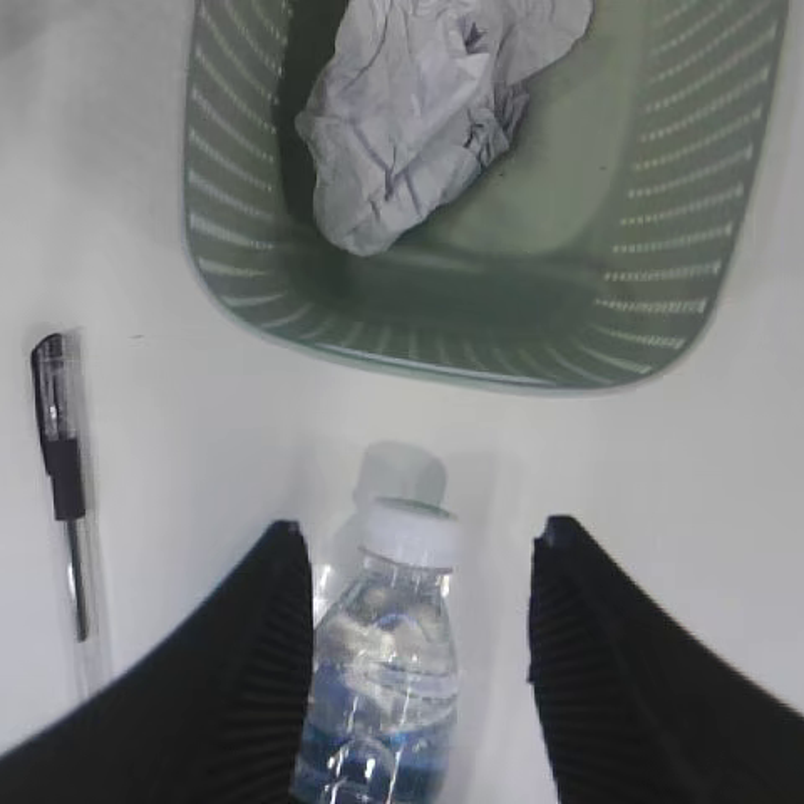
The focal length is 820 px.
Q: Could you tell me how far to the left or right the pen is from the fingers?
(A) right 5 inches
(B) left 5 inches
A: B
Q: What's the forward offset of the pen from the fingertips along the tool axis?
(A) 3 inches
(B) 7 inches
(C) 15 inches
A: B
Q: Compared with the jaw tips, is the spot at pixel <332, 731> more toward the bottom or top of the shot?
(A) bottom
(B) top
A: A
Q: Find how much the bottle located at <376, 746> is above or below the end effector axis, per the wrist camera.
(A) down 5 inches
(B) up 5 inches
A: A
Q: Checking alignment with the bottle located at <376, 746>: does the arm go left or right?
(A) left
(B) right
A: A
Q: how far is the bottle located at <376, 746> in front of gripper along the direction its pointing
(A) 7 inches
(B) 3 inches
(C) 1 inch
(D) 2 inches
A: B
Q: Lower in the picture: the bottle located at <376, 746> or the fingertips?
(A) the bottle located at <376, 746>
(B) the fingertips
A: A
